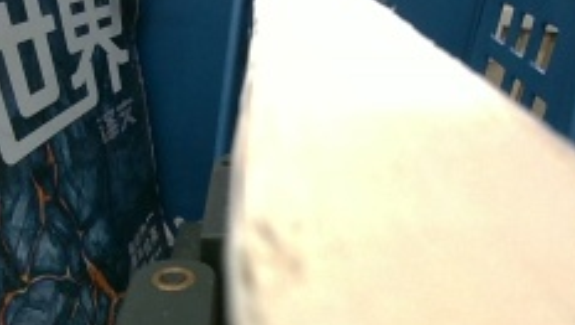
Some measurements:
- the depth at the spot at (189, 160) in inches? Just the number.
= 9.4
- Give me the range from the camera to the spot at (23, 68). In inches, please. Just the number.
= 5.6
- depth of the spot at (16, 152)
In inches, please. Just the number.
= 5.5
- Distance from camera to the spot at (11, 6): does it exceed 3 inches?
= yes
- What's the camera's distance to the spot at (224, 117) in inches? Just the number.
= 4.8
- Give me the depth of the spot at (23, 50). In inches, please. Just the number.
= 5.7
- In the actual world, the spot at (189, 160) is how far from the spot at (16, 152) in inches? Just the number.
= 4.1
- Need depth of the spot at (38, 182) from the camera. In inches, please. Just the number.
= 5.8
